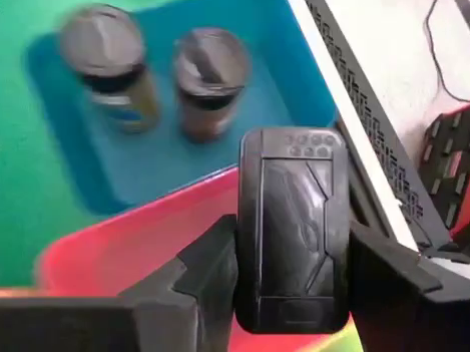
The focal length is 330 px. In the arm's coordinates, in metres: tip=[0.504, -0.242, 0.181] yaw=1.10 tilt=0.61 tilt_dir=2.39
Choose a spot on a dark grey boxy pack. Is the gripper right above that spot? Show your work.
Dark grey boxy pack: pixel (291, 227)
Spot straight below the gripper: (286, 228)
Offset right in the picture ≈ -0.005 m
Offset up in the picture ≈ 0.000 m
Picture right, in the arm's axes = (cos(yaw), sin(yaw)) = (cos(1.10), sin(1.10)) = (0.454, 0.891)
Picture up, in the arm's axes = (-sin(yaw), cos(yaw)) = (-0.891, 0.454)
Move = offset right × picture right + offset up × picture up = -0.005 × (0.454, 0.891) + 0.000 × (-0.891, 0.454) = (-0.002, -0.004) m
Target = tip + move = (0.504, -0.242) + (-0.002, -0.004) = (0.502, -0.246) m
Length of the move = √((-0.002)² + (-0.004)²) = 0.004 m
Lined up (within 0.02 m)? 0.004 < 0.02, so yes
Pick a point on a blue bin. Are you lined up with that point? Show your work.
Blue bin: pixel (162, 141)
Spot straight below the gripper: (286, 228)
Offset right in the picture ≈ -0.058 m
Offset up in the picture ≈ 0.083 m
Picture right, in the arm's axes = (cos(yaw), sin(yaw)) = (cos(1.10), sin(1.10)) = (0.454, 0.891)
Picture up, in the arm's axes = (-sin(yaw), cos(yaw)) = (-0.891, 0.454)
Move = offset right × picture right + offset up × picture up = -0.058 × (0.454, 0.891) + 0.083 × (-0.891, 0.454) = (-0.100, -0.014) m
Target = tip + move = (0.504, -0.242) + (-0.100, -0.014) = (0.404, -0.256) m
Length of the move = √((-0.100)² + (-0.014)²) = 0.101 m
Lined up (within 0.02 m)? 0.101 ≥ 0.02, so no
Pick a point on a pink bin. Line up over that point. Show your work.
Pink bin: pixel (122, 262)
Spot straight below the gripper: (286, 228)
Offset right in the picture ≈ -0.084 m
Offset up in the picture ≈ -0.017 m
Picture right, in the arm's axes = (cos(yaw), sin(yaw)) = (cos(1.10), sin(1.10)) = (0.454, 0.891)
Picture up, in the arm's axes = (-sin(yaw), cos(yaw)) = (-0.891, 0.454)
Move = offset right × picture right + offset up × picture up = -0.084 × (0.454, 0.891) + (-0.017) × (-0.891, 0.454) = (-0.023, -0.083) m
Target = tip + move = (0.504, -0.242) + (-0.023, -0.083) = (0.481, -0.325) m
Length of the move = √((-0.023)² + (-0.083)²) = 0.086 m
Lined up before moving (within 0.02 m)? 0.086 ≥ 0.02, so no
